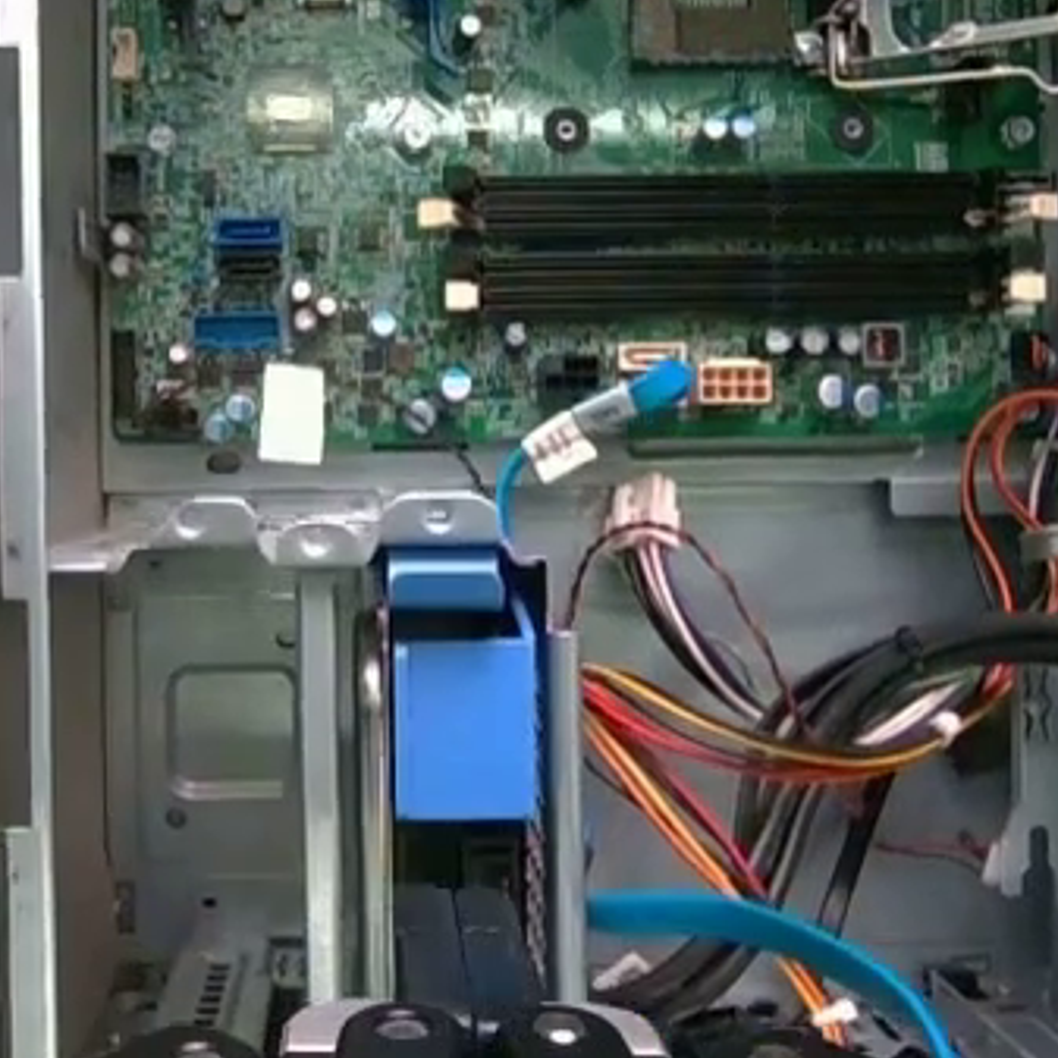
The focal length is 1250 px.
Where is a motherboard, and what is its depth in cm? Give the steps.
Position in the image: (485, 120)
Opposite edges: (108, 73), (943, 73)
Apparent size = 943 - 108 = 835 px
Actual size ≈ 21.8 cm
Depth = focal length × actual size / apparent size = 1250 × 21.8 / 835 = 32.6 cm
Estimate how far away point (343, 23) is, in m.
0.33
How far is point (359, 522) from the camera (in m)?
0.18
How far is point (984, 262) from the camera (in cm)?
32.0
